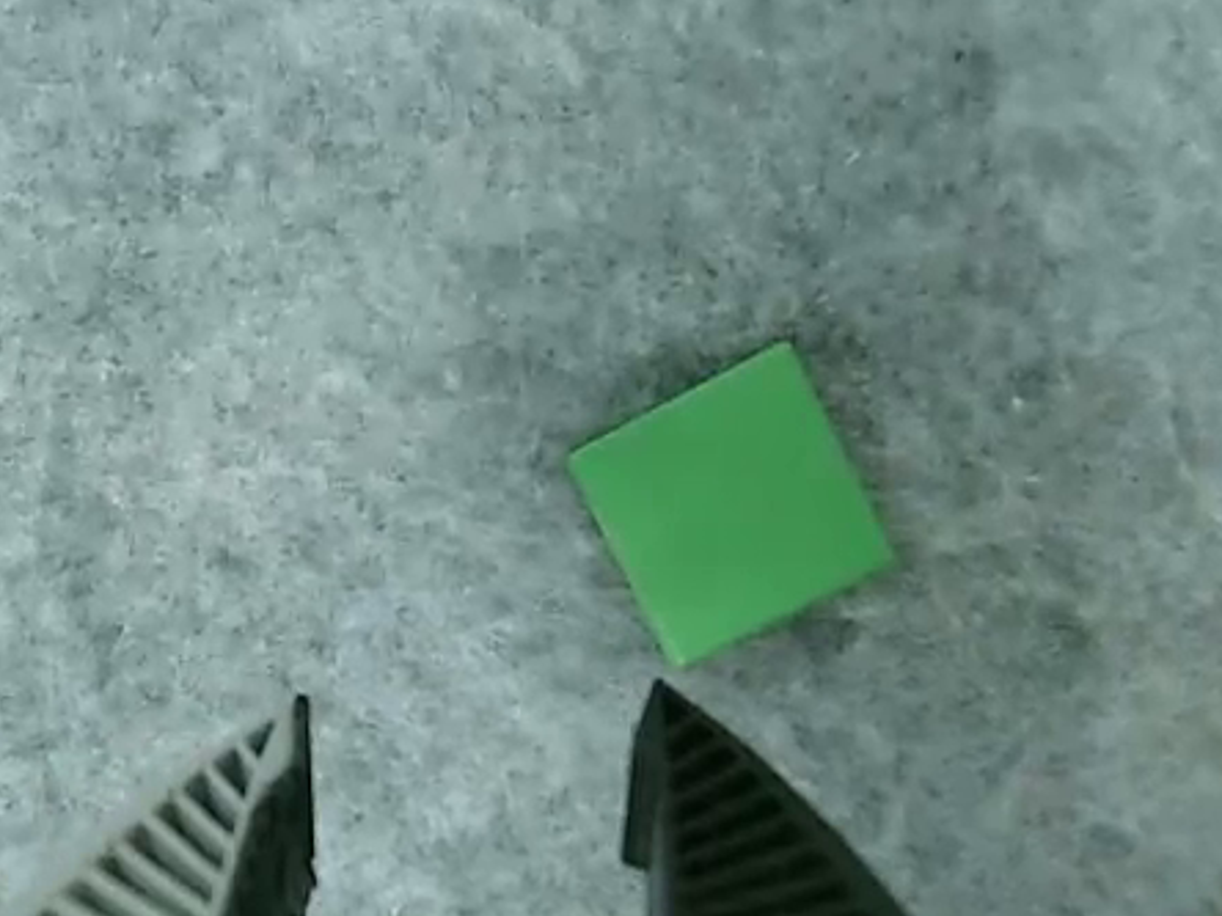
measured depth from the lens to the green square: 7.0 inches
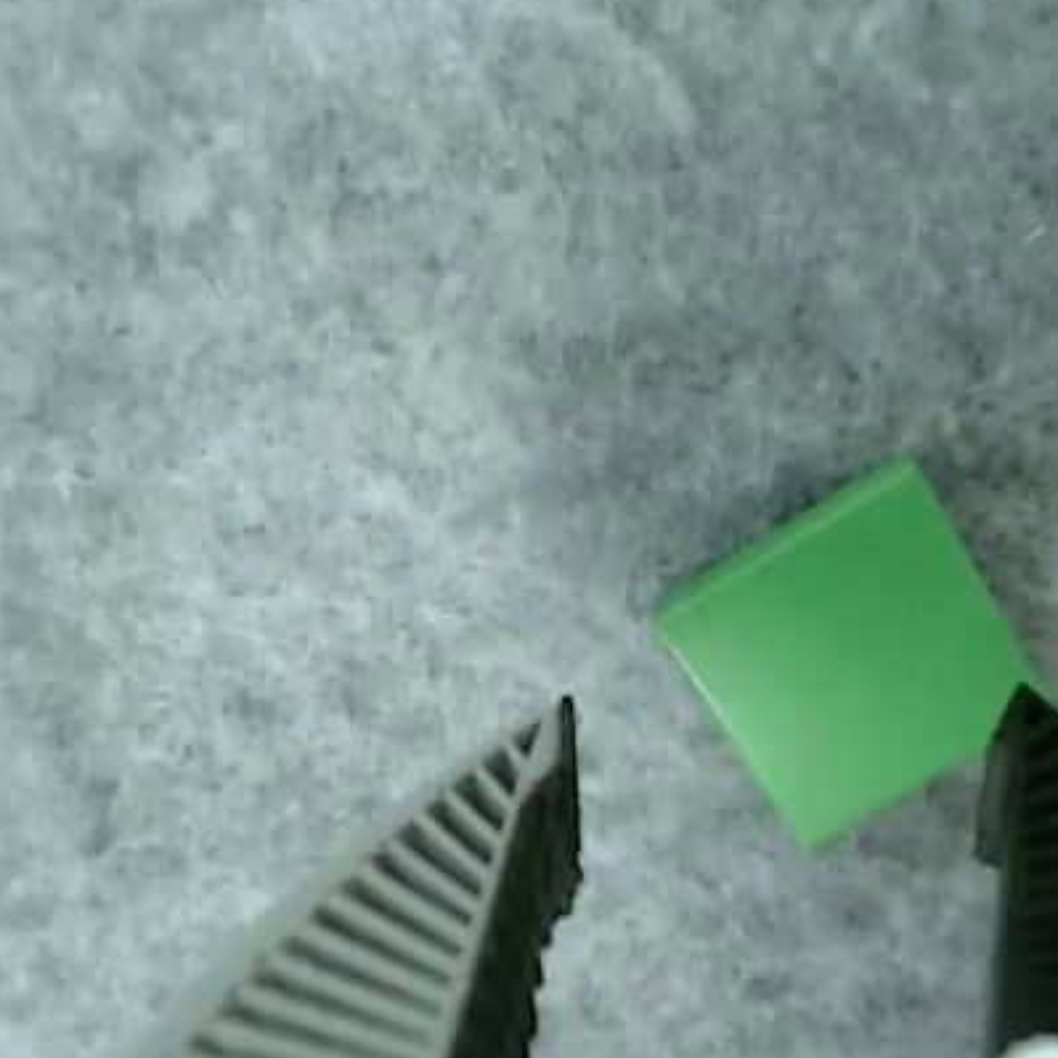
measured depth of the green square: 5.5 inches
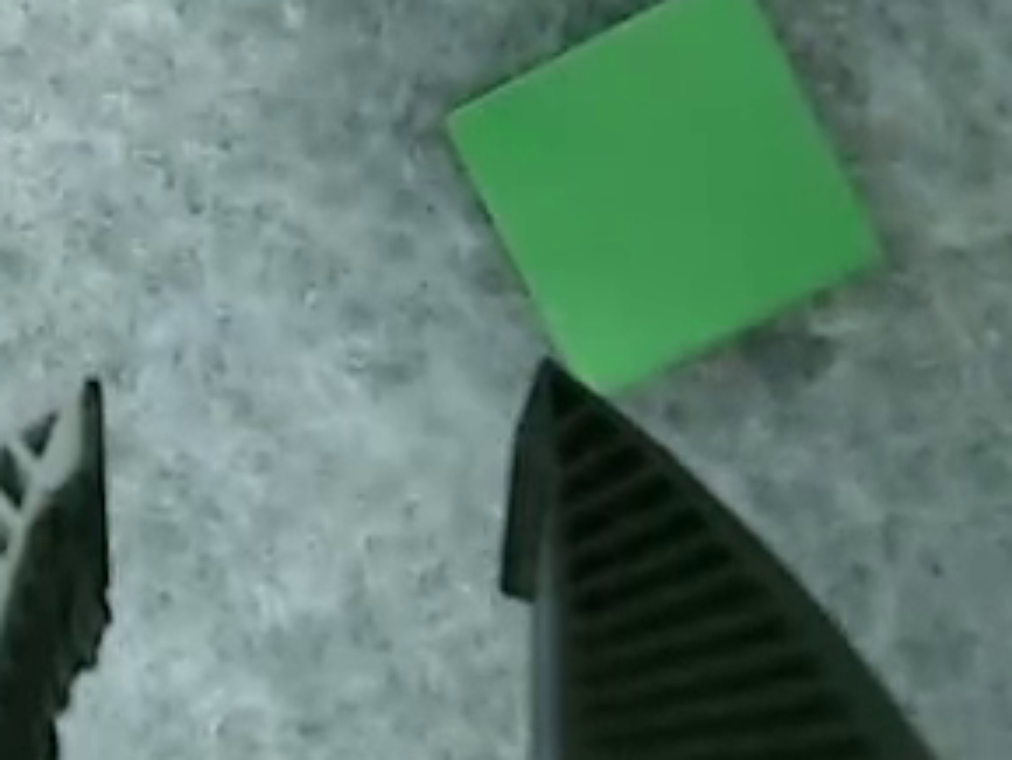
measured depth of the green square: 6.7 inches
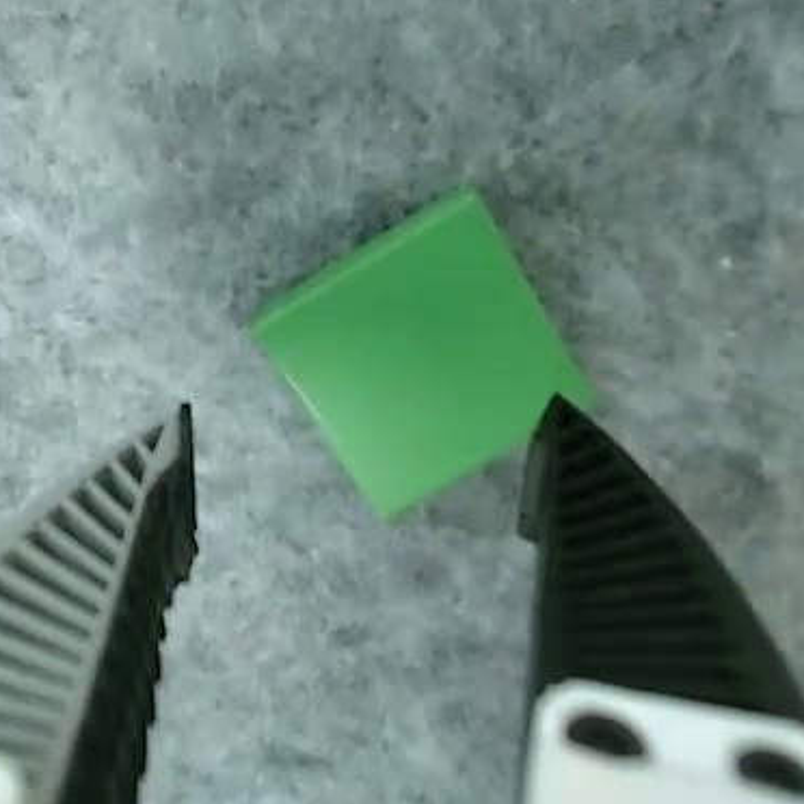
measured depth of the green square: 5.3 inches
